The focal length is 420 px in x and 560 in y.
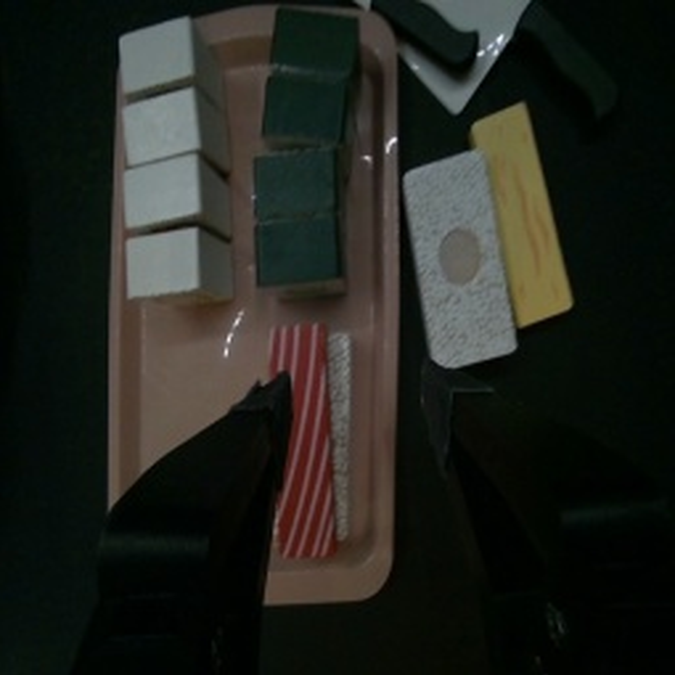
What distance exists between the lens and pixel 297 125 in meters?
0.20

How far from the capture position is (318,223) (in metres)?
0.19

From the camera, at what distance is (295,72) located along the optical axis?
199 mm

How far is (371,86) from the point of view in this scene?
0.22 metres

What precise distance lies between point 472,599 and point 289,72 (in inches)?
8.59

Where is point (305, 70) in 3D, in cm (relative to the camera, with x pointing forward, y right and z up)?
(19.8, -1.5, 9.6)

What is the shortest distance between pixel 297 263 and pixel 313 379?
4.3 cm

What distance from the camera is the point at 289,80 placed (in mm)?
199

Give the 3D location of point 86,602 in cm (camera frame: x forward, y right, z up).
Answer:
(24.9, -15.3, -12.1)

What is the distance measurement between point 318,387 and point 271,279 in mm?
45

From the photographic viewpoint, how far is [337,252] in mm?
191

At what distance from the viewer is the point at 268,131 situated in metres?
0.20

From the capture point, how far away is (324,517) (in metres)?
0.20

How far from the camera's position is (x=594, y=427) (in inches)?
8.13

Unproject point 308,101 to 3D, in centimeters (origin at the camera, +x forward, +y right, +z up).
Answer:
(19.7, -1.4, 8.4)
